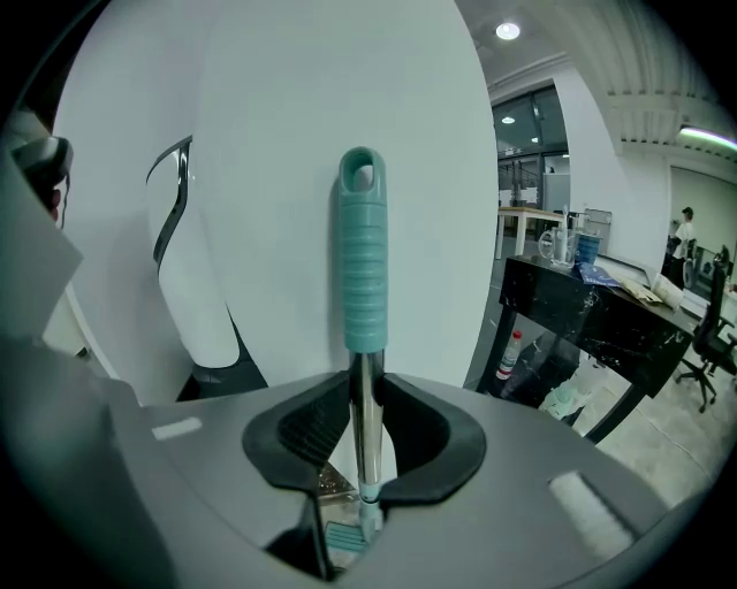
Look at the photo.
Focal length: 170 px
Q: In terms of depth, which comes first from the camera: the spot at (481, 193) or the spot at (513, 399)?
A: spot at (481, 193)
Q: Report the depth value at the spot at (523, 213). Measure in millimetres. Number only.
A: 1130
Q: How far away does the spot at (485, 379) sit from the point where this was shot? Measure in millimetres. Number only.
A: 573
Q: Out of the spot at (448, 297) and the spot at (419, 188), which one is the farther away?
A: spot at (448, 297)
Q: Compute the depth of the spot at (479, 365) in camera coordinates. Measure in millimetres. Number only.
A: 754
